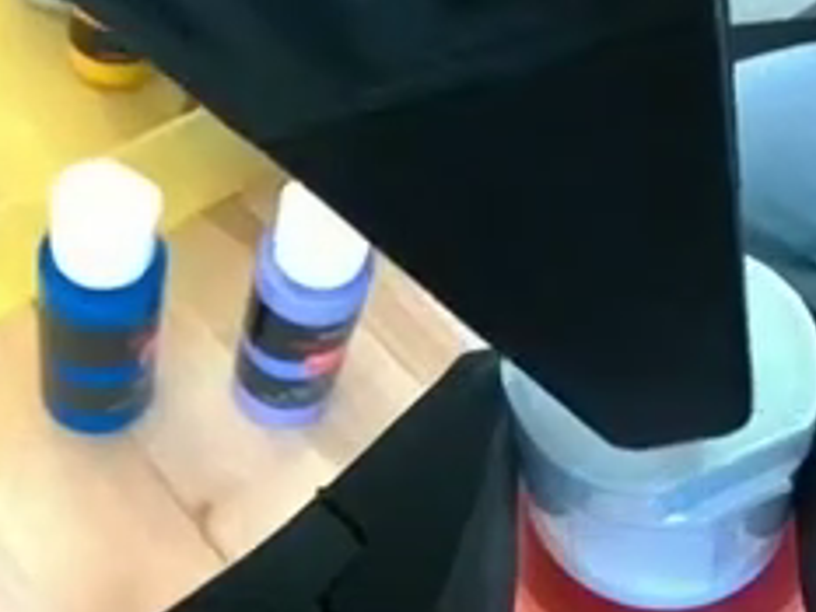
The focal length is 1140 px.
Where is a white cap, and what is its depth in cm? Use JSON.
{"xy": [103, 229], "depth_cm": 29.0}
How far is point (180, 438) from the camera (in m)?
0.363
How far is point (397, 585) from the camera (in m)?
0.064
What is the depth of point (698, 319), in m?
0.074
